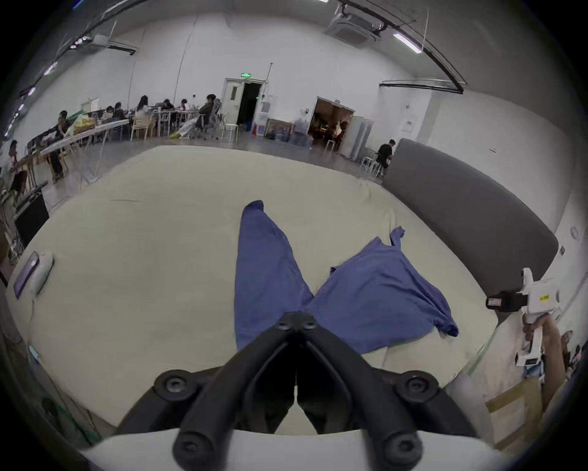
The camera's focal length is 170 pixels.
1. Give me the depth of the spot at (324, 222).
The spot at (324, 222) is at a depth of 60.3 cm.
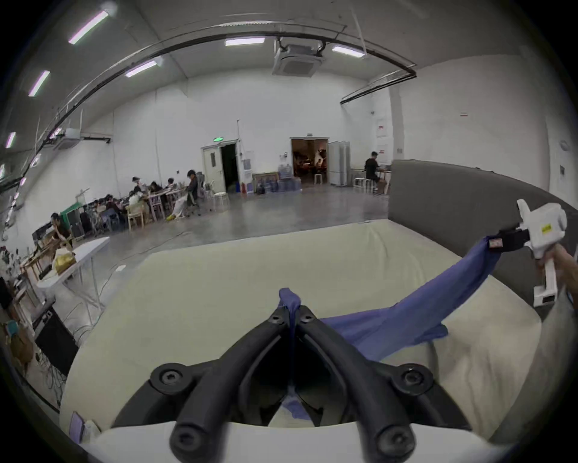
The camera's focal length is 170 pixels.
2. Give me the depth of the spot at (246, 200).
The spot at (246, 200) is at a depth of 529.3 cm.
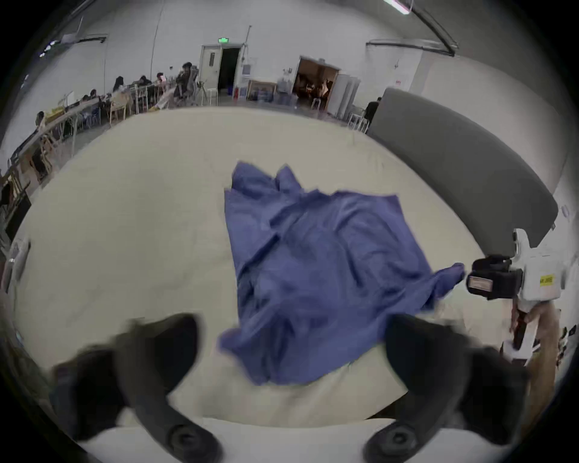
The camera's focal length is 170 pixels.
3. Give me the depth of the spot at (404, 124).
The spot at (404, 124) is at a depth of 88.8 cm.
